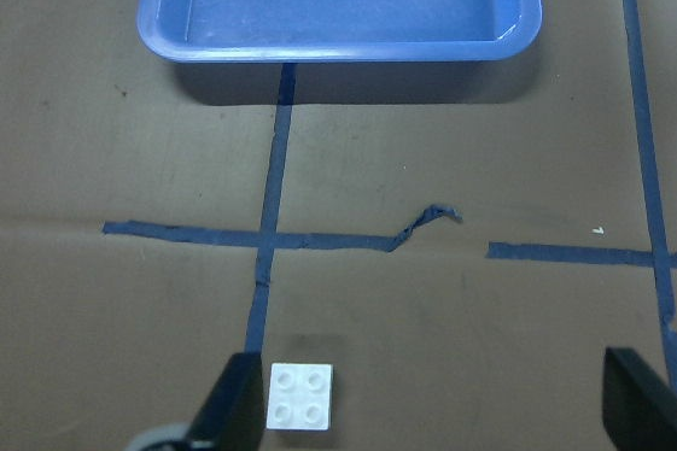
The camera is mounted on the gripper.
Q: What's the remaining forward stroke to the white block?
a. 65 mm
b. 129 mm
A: b. 129 mm
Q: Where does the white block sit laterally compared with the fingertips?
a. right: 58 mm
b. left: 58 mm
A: b. left: 58 mm
